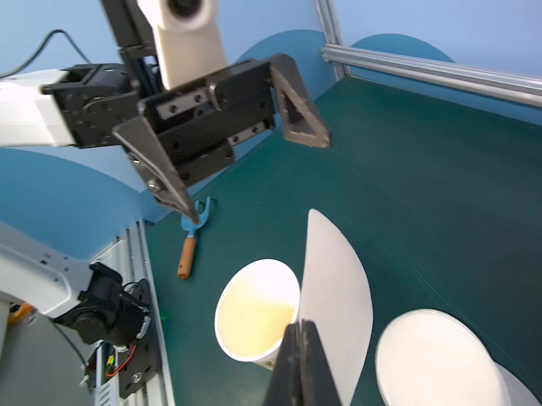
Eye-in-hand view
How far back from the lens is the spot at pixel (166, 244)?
roughly 27.0 inches
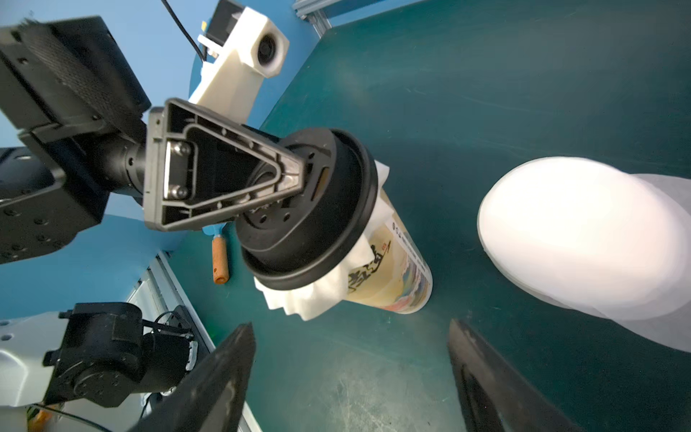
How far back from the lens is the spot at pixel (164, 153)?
roughly 5.0 inches
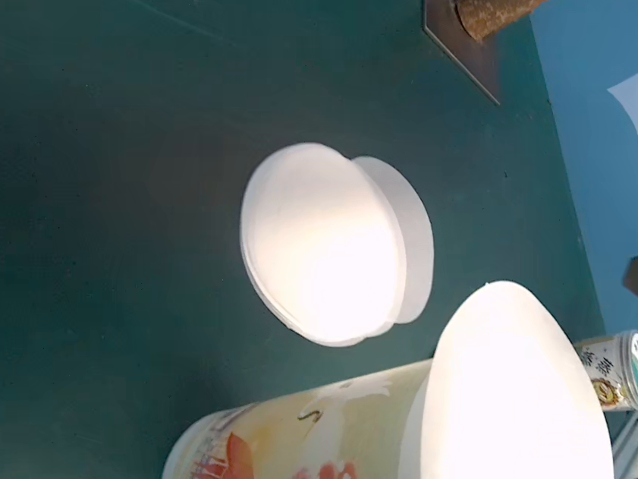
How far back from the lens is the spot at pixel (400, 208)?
roughly 15.7 inches
